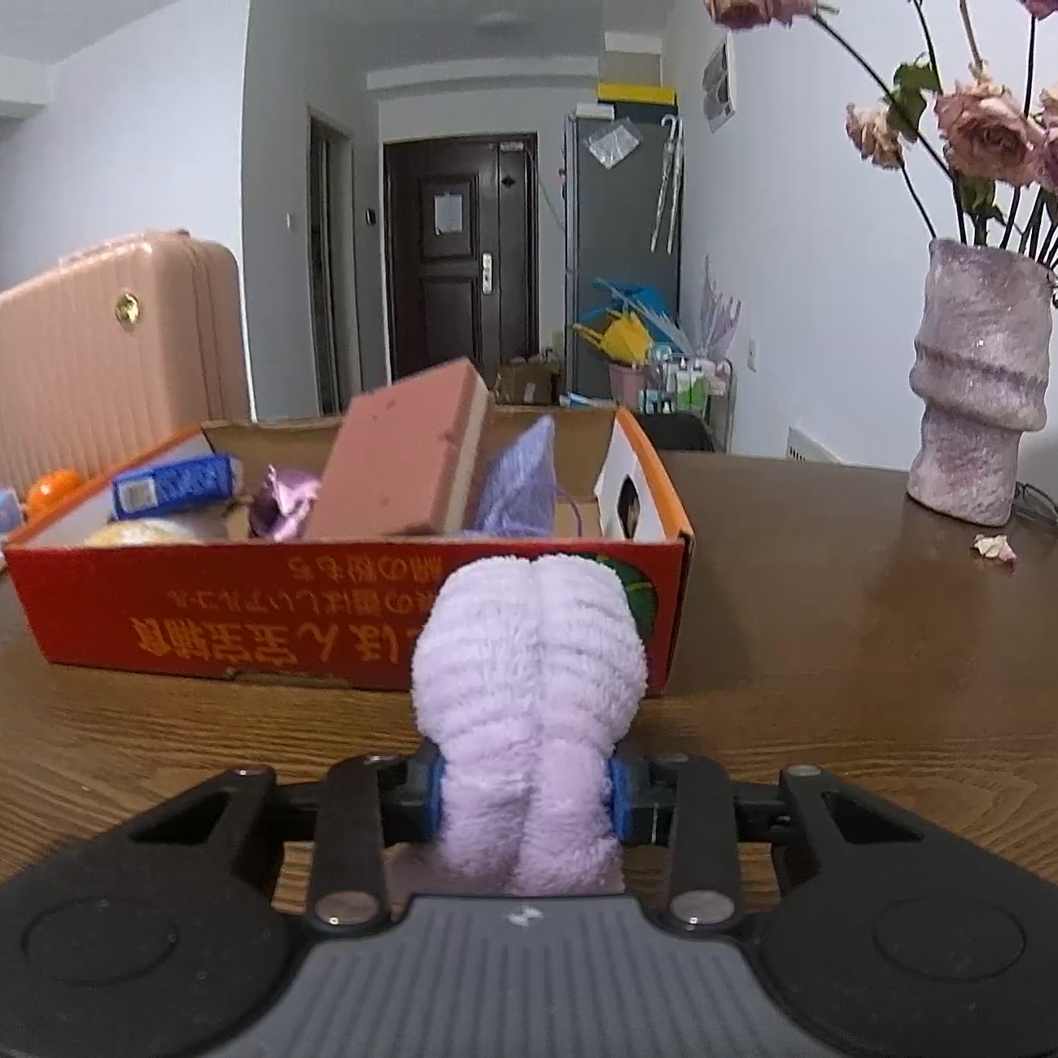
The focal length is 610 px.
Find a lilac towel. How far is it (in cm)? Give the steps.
Location: (527, 659)
Edge pixels: (417, 719), (617, 740)
Size in the image = √((617 − 417)² + (740 − 719)²) = 201 px
Physical size ≈ 4.0 cm
Depth = focal length × physical size / size in the image = 610 × 4.0 / 201 = 12.1 cm
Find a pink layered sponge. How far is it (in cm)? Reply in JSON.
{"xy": [401, 465], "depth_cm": 24.3}
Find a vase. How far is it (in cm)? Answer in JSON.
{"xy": [980, 373], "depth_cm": 35.8}
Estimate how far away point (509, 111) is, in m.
3.408
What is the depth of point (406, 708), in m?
0.234
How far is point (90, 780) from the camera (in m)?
0.185
